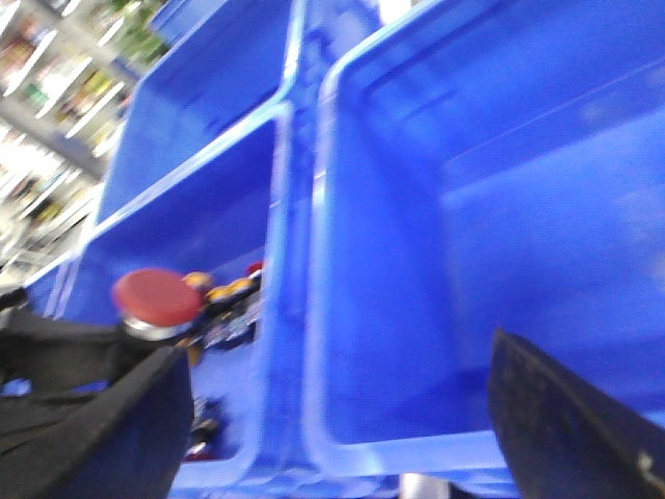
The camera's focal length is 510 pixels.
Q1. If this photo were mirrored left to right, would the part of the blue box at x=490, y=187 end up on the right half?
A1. no

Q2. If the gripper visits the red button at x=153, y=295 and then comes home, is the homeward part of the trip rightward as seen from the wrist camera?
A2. yes

